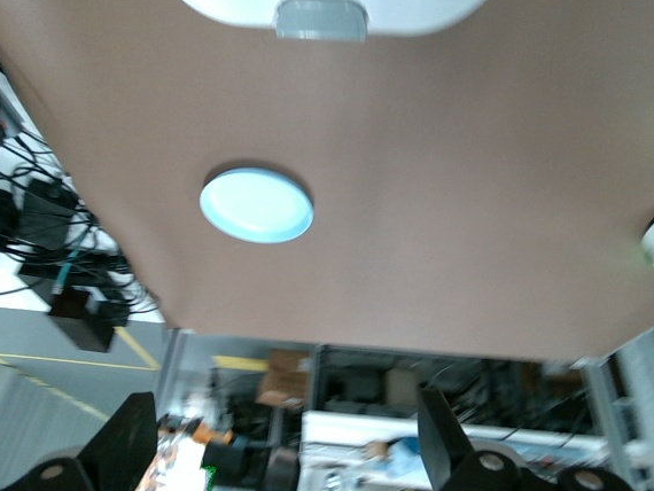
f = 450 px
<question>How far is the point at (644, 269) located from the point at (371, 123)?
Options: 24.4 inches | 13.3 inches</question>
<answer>24.4 inches</answer>
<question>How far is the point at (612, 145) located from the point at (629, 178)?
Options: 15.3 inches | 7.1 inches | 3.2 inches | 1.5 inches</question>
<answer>3.2 inches</answer>
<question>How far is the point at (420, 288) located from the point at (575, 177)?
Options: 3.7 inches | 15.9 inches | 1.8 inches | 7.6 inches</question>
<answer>15.9 inches</answer>
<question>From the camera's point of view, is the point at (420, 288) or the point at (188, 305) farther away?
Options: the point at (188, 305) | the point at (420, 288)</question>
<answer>the point at (188, 305)</answer>
